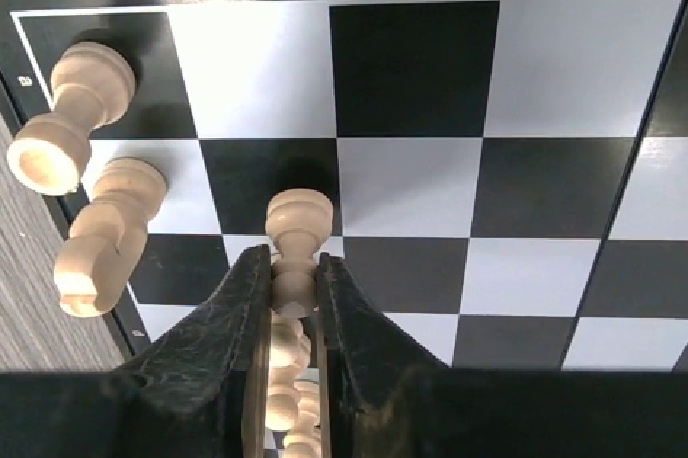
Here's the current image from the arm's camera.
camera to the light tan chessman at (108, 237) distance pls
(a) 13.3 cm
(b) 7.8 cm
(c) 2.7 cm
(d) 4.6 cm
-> a
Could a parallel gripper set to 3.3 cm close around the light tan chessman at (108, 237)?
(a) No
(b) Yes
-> b
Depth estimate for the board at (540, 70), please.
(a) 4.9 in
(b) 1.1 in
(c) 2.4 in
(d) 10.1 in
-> a
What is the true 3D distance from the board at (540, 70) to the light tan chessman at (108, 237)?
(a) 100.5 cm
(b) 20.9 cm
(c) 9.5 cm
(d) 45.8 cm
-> c
